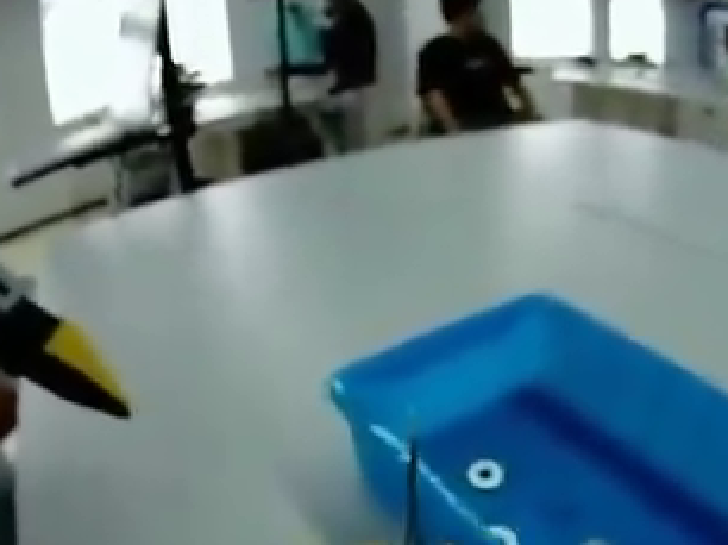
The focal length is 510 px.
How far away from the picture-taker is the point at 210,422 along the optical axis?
0.262 meters

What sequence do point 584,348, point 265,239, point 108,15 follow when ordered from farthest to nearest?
point 108,15, point 265,239, point 584,348

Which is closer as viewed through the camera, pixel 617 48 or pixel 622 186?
pixel 622 186

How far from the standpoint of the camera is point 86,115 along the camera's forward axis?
3579 mm

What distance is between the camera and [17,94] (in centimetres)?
322.5

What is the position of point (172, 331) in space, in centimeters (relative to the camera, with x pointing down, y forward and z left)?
(4.3, 35.8, 14.4)

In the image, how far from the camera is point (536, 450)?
21.5 centimetres

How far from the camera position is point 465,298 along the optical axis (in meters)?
0.363

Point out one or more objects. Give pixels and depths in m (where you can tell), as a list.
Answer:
- tweezers (408, 505)
- blue container (688, 420): 0.170 m

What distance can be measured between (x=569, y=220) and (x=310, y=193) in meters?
0.330

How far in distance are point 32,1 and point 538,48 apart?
188.08 inches

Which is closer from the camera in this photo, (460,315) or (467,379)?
(467,379)

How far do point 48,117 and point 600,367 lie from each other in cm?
441.8

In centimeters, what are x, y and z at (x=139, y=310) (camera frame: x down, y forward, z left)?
(3.0, 39.7, 19.1)

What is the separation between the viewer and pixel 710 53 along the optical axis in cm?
452.0

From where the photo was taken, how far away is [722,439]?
155 millimetres

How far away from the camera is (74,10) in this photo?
10.571ft

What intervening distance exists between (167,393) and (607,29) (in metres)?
6.044
